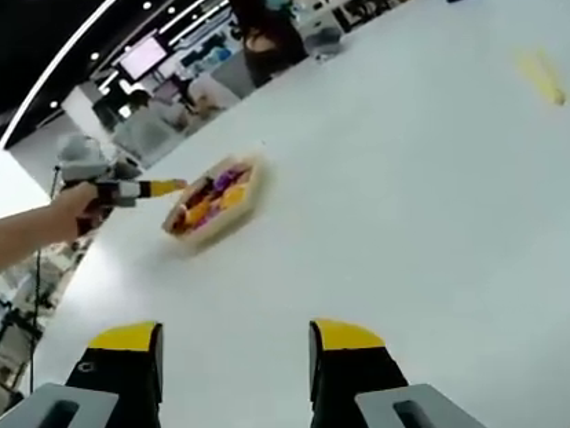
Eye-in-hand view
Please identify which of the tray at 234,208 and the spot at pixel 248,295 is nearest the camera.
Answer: The spot at pixel 248,295 is closer to the camera.
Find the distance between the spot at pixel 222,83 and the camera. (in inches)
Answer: The spot at pixel 222,83 sits about 51.3 inches away.
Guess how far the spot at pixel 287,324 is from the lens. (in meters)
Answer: Approximately 0.247 meters.
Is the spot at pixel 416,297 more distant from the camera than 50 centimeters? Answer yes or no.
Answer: No
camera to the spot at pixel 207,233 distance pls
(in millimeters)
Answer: I'd estimate 409 millimeters.
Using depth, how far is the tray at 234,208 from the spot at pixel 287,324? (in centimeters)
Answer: The distance is about 20.1 centimeters.
